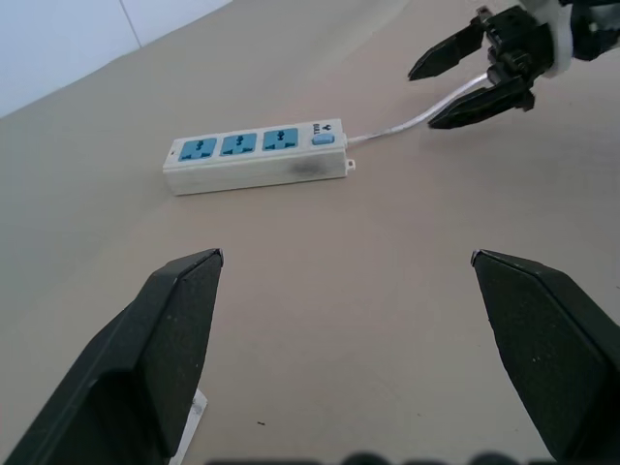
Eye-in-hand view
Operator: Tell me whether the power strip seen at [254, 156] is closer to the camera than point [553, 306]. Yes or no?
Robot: no
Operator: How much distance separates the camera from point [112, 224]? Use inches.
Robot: Depth: 14.2 inches.
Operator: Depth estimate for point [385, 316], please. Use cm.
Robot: Point [385, 316] sits about 25.3 centimeters away.
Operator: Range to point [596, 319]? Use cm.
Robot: 6.5 centimeters, roughly.
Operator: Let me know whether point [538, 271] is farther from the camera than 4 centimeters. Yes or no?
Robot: yes
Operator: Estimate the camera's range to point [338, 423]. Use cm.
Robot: Looks like 21.2 centimeters.
